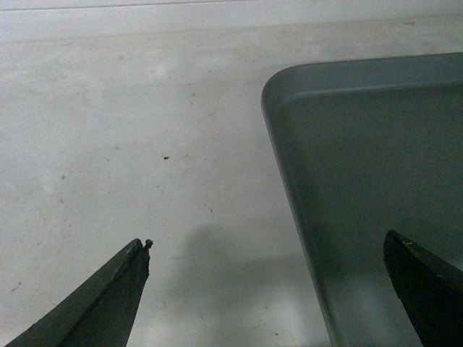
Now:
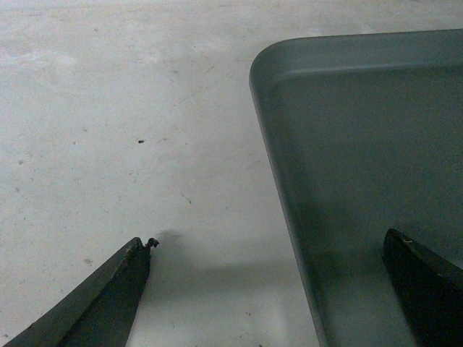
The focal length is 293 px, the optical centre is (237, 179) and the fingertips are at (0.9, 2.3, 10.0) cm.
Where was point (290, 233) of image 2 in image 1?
[300, 236]
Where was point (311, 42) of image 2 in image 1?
[316, 67]
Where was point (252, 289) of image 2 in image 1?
[267, 285]
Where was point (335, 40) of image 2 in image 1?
[337, 66]
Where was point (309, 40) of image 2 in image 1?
[314, 66]
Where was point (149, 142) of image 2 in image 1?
[173, 158]
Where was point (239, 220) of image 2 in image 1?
[254, 226]
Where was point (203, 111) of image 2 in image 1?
[220, 130]
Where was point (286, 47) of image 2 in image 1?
[293, 72]
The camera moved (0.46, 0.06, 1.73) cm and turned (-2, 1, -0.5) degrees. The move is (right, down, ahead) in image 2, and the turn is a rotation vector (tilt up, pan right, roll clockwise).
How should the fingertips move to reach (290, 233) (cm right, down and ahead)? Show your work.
Same point in image 1: (300, 236)
Lens distortion: small
With the camera's turn undone = (300, 236) rotated by (2, -1, 0.5) degrees = (294, 226)
Disparity in y = 226 − 233 = -7 px, too small to triangulate
Estimated depth ≈ 10.7 cm
Right of the camera = (x − centre x) × depth ÷ focal length = (290 − 237) × 10.7 ÷ 293 = 1.9 cm
Down from the camera = (y − centre y) × depth ÷ focal length = (233 − 179) × 10.7 ÷ 293 = 2.0 cm
Offset = (right, down, depth) − fingertips = (1.9, 2.0, 10.7) − (0.9, 2.3, 10.0) = (1.0, -0.3, 0.7) cm
If I closed now, would that point be between the fingertips? maybe
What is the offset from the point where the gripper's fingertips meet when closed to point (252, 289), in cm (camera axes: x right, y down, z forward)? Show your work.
Same point in image 1: (267, 285)
Lens distortion: small
With the camera's turn undone = (267, 285) rotated by (2, -1, 0.5) degrees = (261, 274)
Disparity in y = 274 − 289 = -15 px
Pixels from centre = 274 − 179 = 95 px
Depth = (focal length × move down − pixels from centre × move ahead) ÷ disparity = (293 × 0.06 − 95 × 1.73) ÷ (-15) = (17.58 − 164.35) ÷ (-15) = -146.77 ÷ (-15) = 9.8 cm
Right of the camera = (x − centre x) × depth ÷ focal length = (252 − 237) × 9.8 ÷ 293 = 0.5 cm
Down from the camera = (y − centre y) × depth ÷ focal length = (289 − 179) × 9.8 ÷ 293 = 3.7 cm
Offset = (right, down, depth) − fingertips = (0.5, 3.7, 9.8) − (0.9, 2.3, 10.0) = (-0.4, 1.4, -0.2) cm
If I closed now, would that point be between the fingertips? maybe
